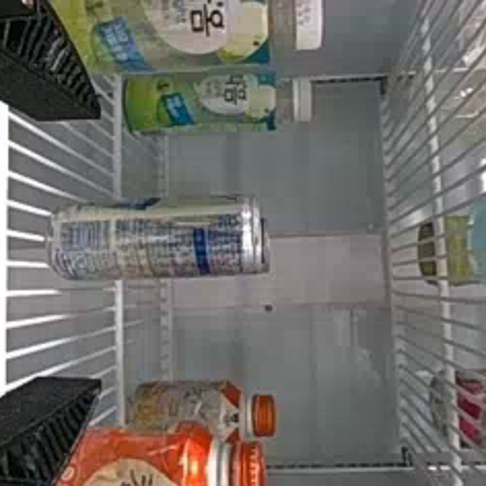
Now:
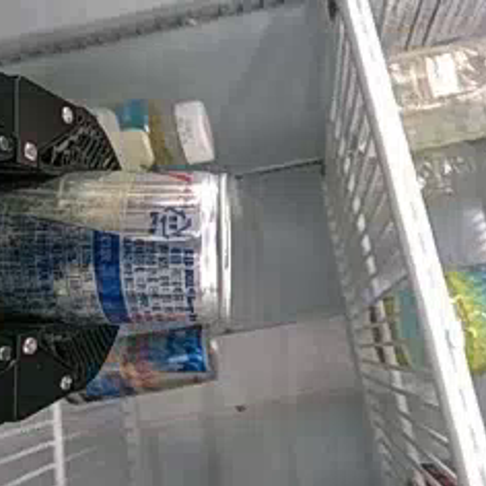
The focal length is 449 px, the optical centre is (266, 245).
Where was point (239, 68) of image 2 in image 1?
out of view
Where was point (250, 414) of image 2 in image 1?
[277, 315]
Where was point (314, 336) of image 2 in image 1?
[349, 250]
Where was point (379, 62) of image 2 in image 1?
out of view
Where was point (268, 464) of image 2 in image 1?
[290, 360]
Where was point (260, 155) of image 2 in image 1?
[327, 62]
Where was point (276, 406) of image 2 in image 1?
[304, 310]
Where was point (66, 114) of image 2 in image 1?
out of view
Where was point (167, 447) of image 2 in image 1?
[197, 335]
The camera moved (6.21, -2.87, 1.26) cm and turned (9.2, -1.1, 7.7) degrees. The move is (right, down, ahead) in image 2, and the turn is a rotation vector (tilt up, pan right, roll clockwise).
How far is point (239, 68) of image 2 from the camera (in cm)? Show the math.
Match in image 1: out of view, so can't triangulate
Estimated depth ≈ 35.7 cm
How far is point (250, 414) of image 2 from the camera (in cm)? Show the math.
Match in image 1: (277, 315)
Lens distortion: small
Without the rotation = (277, 315) rotated by (-9.2, 1.1, -7.7) degrees = (301, 388)
Shift in x = 301 - 250 = 51 px
Pixels from centre = 301 - 266 = 35 px
Depth = (focal length · move right - pixels from centre · move ahead) / shift = (449 · 6.21 - 35 · 1.26) / 51 = (2788.29 - 44.1) / 51 = 2744.19 / 51 = 53.8 cm
